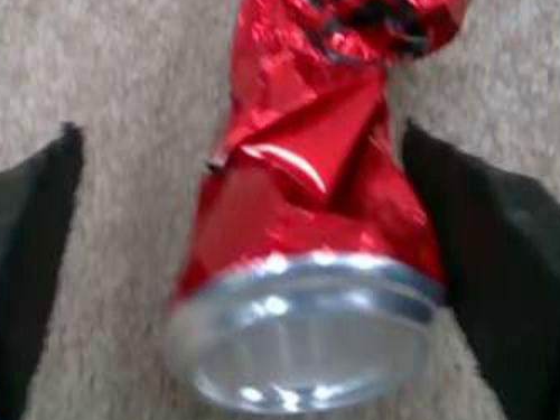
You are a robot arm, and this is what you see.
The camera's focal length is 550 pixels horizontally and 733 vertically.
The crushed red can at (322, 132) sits 0.109 meters from the camera.
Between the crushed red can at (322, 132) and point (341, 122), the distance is 0.004 meters.
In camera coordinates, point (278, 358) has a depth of 0.102 meters.
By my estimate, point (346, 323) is 0.098 meters from the camera.
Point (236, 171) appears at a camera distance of 0.108 meters.
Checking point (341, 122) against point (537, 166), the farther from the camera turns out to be point (537, 166).
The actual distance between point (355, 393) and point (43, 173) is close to 0.071 meters.
